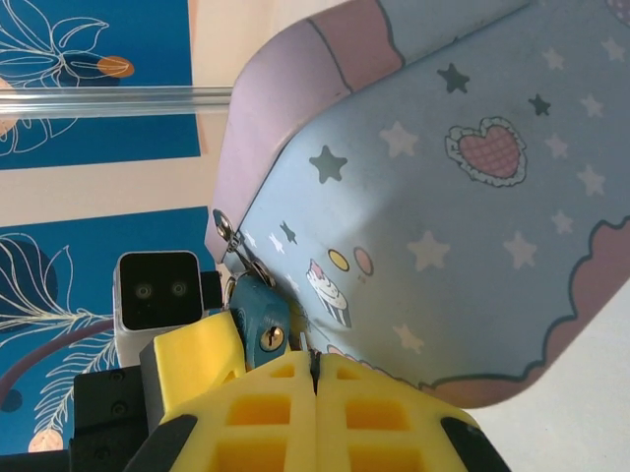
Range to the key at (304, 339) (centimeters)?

13.0

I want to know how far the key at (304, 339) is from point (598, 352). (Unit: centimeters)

12.8

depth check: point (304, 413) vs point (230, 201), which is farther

point (230, 201)

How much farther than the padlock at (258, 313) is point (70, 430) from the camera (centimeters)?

52.1

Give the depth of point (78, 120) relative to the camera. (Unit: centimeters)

75.1

